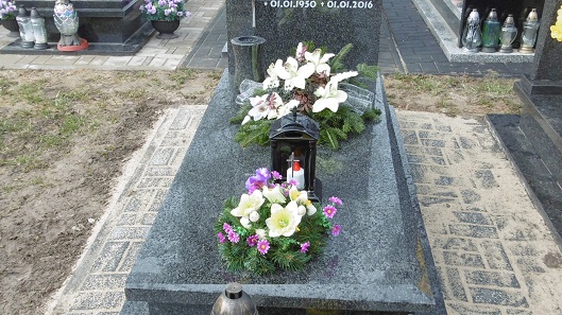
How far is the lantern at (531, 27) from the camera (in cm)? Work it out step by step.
Endpoints: (534, 8), (526, 51)
Real size ≈ 31.5 cm
Size in the image = sqrt((534 - 526)^2 + (51 - 8)^2) = 44 px
Focal length ≈ 590 px
Depth = focal length * real size / size in the image = 590 * 31.5 / 44 = 422.4 cm
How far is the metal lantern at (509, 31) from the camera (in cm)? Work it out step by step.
Endpoints: (511, 14), (505, 52)
Real size ≈ 28.2 cm
Size in the image = sqrt((511 - 505)^2 + (52 - 14)^2) = 38 px
Depth = focal length * real size / size in the image = 590 * 28.2 / 38 = 437.8 cm
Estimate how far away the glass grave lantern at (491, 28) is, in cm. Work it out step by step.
Endpoints: (493, 9), (489, 52)
Real size ≈ 31.5 cm
Size in the image = sqrt((493 - 489)^2 + (52 - 9)^2) = 43 px
Depth = focal length * real size / size in the image = 590 * 31.5 / 43 = 432.2 cm
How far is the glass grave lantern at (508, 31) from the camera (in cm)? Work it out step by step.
Endpoints: (511, 14), (505, 52)
Real size ≈ 28.2 cm
Size in the image = sqrt((511 - 505)^2 + (52 - 14)^2) = 38 px
Depth = focal length * real size / size in the image = 590 * 28.2 / 38 = 437.8 cm
